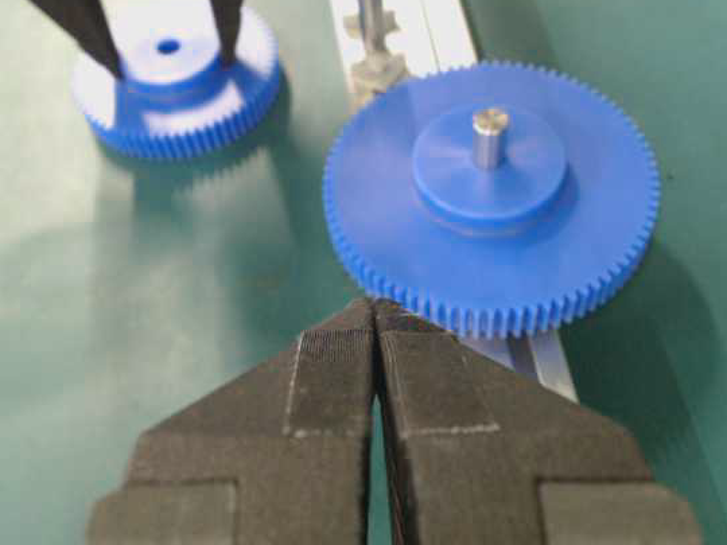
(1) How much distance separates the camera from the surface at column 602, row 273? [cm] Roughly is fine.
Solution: approximately 28 cm
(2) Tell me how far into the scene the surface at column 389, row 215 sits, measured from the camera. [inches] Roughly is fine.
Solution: approximately 12 in
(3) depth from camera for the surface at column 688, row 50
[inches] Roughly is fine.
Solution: approximately 16 in
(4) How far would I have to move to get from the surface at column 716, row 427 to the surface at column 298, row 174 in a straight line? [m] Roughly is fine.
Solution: approximately 0.20 m
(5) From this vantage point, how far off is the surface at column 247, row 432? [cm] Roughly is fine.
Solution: approximately 9 cm
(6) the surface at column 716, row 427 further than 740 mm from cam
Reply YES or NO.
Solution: NO
